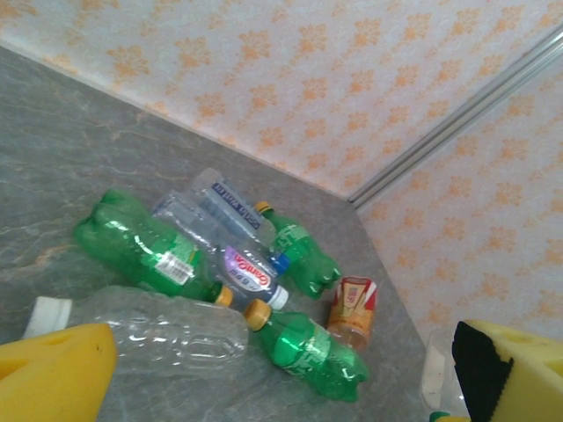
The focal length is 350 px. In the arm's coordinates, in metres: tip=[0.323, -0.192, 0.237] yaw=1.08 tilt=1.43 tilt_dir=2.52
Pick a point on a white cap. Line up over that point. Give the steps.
White cap: at (51, 312)
Going straight down, the gripper lands: below the picture
Error right in the picture ≈ -0.043 m
Error up in the picture ≈ 0.086 m
Picture right, in the arm's axes = (cos(yaw), sin(yaw)) = (cos(1.08), sin(1.08)) = (0.471, 0.882)
Picture up, in the arm's axes = (-sin(yaw), cos(yaw)) = (-0.882, 0.471)
Move = error right · picture right + error up · picture up = -0.043 · (0.471, 0.882) + 0.086 · (-0.882, 0.471) = (-0.096, 0.003) m
New position = tip + move = (0.323, -0.192) + (-0.096, 0.003) = (0.227, -0.189) m
Distance to move = √((-0.096)² + 0.003²) = 0.096 m
Lined up already (within 0.02 m)? 0.096 ≥ 0.02, so no
